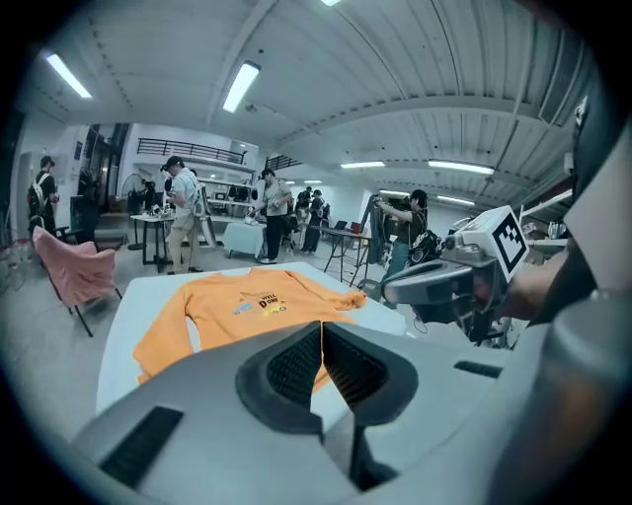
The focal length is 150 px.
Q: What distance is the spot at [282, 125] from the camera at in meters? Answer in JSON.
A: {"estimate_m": 2.74}
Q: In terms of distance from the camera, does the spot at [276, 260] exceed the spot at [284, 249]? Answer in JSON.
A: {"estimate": false}
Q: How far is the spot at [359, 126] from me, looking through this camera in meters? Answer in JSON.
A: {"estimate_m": 2.30}
